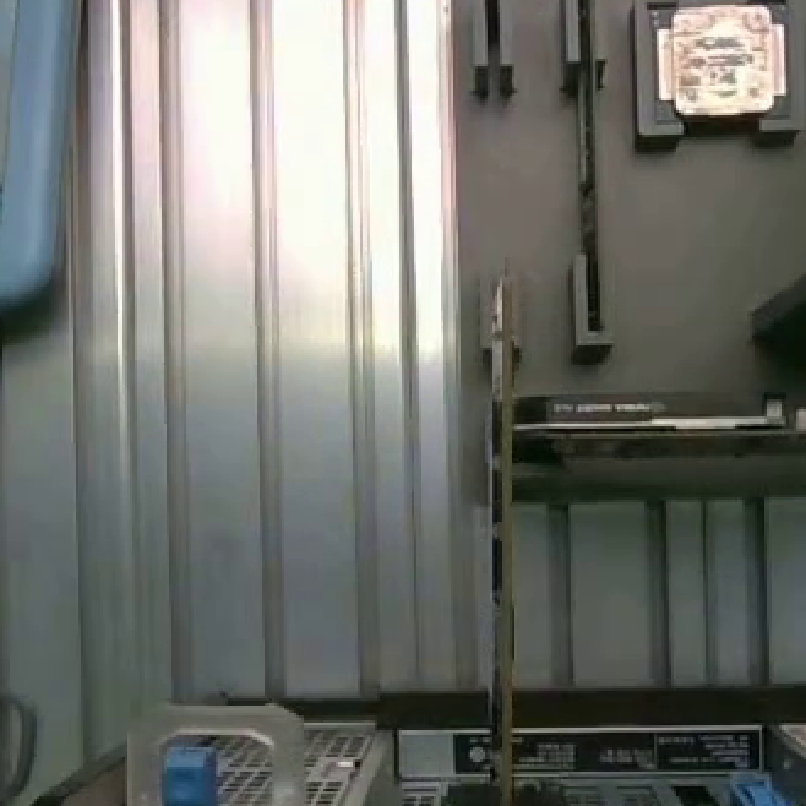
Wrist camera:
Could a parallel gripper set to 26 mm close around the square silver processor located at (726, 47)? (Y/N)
N
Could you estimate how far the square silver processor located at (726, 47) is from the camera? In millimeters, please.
It's about 377 mm away.
